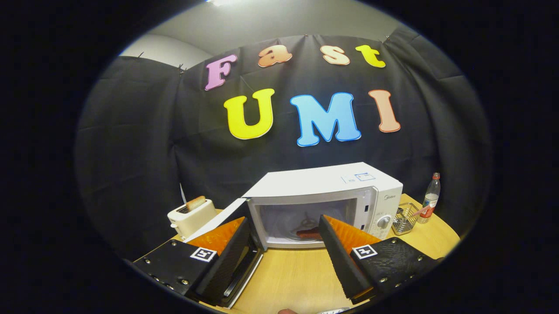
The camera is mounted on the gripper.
Between the white box-shaped microwave @ (332, 196) and the spot at (217, 184), the one that comes first in depth is the white box-shaped microwave @ (332, 196).
Between the spot at (382, 130) and the spot at (342, 184), the one that comes first in depth is the spot at (342, 184).
Between the spot at (369, 203) and the spot at (263, 112), the one that comes first in depth is the spot at (369, 203).
The depth of the spot at (247, 96) is 72.8 cm.
